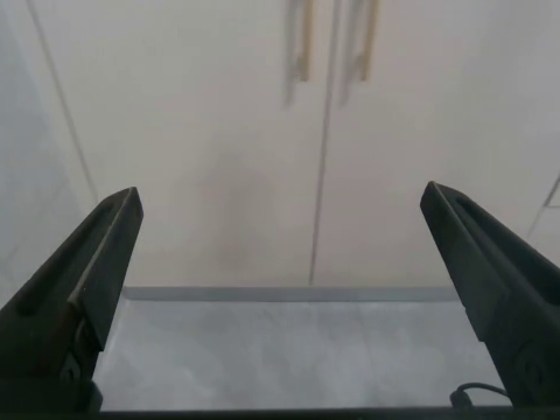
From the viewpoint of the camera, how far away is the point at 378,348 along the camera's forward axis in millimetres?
839

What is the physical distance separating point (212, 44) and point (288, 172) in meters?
0.237

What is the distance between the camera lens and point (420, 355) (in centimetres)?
83.1

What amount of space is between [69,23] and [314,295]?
0.721 m

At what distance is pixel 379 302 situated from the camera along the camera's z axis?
36.43 inches

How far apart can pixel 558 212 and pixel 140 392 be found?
0.893 meters

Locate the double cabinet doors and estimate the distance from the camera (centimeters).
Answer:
(327, 128), 61.3 centimeters

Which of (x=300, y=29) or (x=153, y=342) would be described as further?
(x=153, y=342)

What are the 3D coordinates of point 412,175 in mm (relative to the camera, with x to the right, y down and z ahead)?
(228, -59, 670)

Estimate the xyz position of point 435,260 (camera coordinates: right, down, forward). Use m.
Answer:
(0.321, 0.107, 0.801)

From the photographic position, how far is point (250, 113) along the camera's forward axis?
589mm

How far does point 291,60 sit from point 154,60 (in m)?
0.196

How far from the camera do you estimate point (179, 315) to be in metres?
0.876

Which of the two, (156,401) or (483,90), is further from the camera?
(156,401)

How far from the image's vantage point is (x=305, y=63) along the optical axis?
525 mm

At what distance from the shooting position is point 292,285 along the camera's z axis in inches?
32.64

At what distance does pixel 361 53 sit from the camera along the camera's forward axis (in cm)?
54.4

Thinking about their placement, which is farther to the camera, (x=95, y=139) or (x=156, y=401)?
(x=156, y=401)
